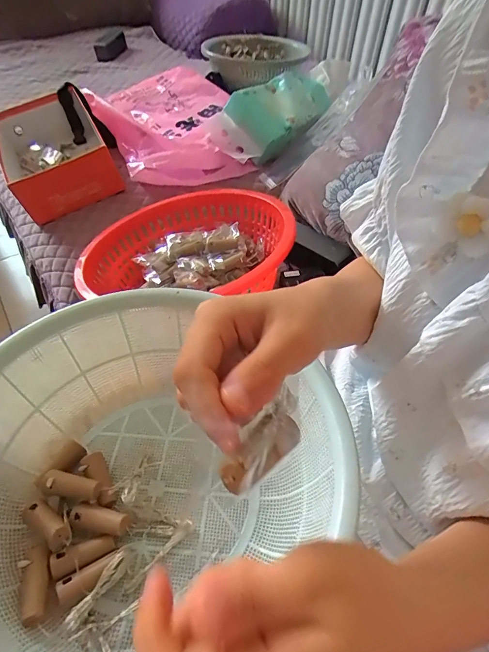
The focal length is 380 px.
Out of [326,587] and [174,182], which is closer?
[326,587]

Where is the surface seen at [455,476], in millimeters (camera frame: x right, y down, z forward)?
(150, 107, 267)

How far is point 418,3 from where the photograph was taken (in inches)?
35.69

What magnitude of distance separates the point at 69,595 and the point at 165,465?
0.123 m

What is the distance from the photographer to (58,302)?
682mm

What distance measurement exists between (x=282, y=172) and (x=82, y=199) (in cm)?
41.3

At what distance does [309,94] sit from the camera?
0.850 metres

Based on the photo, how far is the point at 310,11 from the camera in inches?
44.94

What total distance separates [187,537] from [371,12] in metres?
1.273

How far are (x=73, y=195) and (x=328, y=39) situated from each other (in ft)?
3.072

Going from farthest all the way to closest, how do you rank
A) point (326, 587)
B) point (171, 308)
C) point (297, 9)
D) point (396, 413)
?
point (297, 9)
point (171, 308)
point (396, 413)
point (326, 587)

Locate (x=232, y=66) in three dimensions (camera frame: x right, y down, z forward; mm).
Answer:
(-29, -635, 925)

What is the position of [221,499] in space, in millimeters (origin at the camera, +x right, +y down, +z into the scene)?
(-21, 165, 359)

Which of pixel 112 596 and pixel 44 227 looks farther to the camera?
pixel 44 227

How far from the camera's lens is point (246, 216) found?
649 mm

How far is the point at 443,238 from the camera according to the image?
242 mm

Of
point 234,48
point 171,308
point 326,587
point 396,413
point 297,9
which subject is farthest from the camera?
point 297,9

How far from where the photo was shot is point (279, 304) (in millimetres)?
189

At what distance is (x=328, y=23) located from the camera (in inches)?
43.90

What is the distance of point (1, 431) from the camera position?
0.345 meters

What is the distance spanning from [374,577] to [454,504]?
0.151 meters

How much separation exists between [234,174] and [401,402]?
0.658 metres

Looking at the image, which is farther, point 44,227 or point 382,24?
point 382,24
